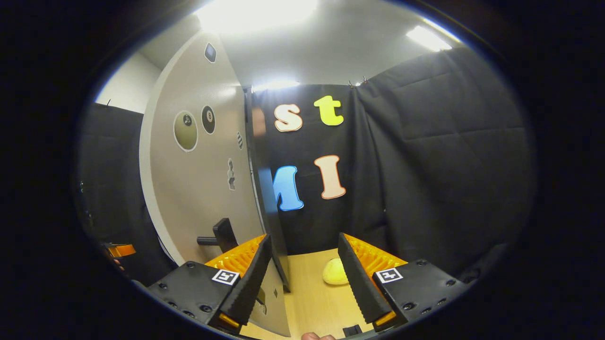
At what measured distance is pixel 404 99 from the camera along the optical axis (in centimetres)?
62.6

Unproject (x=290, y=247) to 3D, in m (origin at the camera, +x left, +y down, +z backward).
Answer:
(0.082, 0.541, -0.866)

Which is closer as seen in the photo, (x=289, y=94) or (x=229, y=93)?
(x=229, y=93)

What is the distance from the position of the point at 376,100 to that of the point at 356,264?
1039 millimetres

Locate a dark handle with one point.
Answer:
(220, 236)

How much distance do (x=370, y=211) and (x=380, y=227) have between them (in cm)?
14.3

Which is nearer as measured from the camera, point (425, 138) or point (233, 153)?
point (233, 153)

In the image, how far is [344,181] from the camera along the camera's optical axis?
924 millimetres

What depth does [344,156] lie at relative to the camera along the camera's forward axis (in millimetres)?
931

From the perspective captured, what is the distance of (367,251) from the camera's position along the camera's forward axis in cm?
9.6

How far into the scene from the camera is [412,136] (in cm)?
62.4

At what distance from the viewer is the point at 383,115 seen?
30.36 inches

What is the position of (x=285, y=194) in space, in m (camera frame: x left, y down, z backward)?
(0.105, 0.136, -0.868)

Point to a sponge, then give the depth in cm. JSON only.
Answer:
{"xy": [335, 274], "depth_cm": 52.0}

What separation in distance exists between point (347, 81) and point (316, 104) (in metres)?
0.429

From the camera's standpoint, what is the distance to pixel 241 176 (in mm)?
309

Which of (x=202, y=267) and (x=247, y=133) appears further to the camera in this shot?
(x=247, y=133)

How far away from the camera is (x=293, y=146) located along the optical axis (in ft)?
2.927

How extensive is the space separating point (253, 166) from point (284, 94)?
79.8 centimetres
